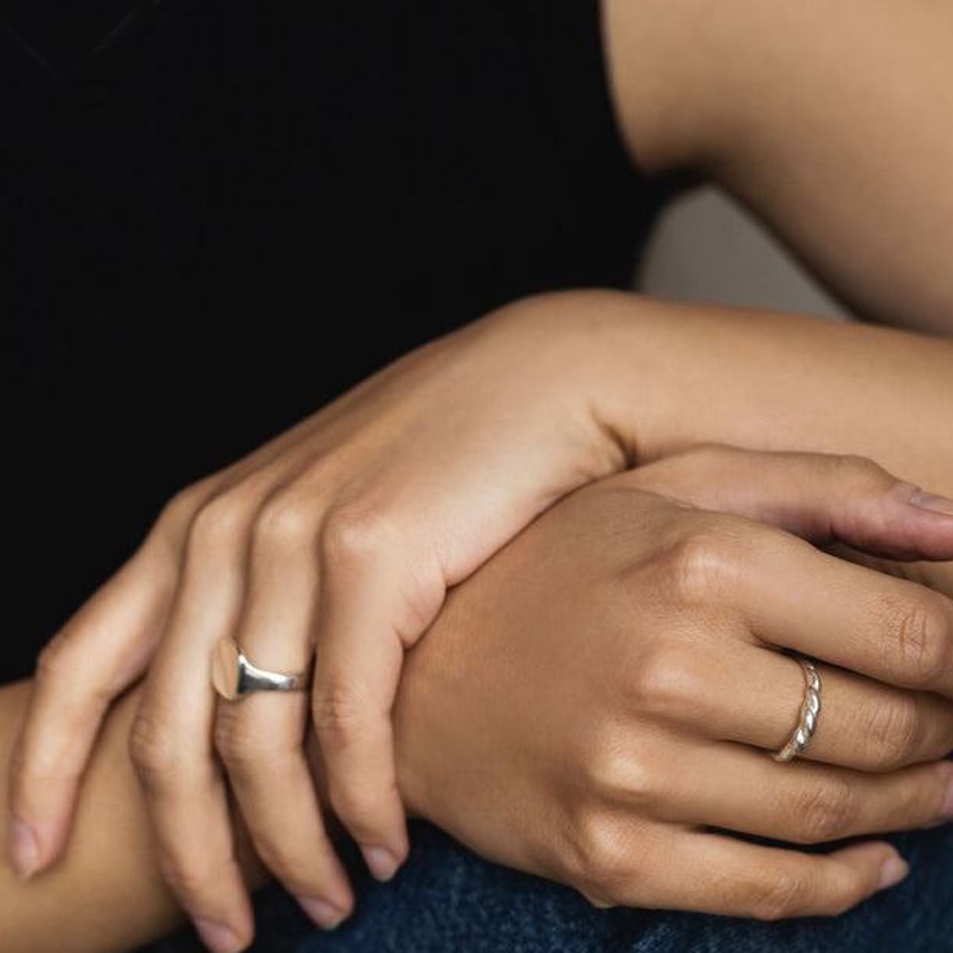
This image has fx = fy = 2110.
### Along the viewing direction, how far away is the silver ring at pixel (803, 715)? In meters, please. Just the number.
0.375

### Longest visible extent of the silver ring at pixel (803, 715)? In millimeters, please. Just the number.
17

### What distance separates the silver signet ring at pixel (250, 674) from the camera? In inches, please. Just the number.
16.1

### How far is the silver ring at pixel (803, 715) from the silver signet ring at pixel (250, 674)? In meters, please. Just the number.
0.108

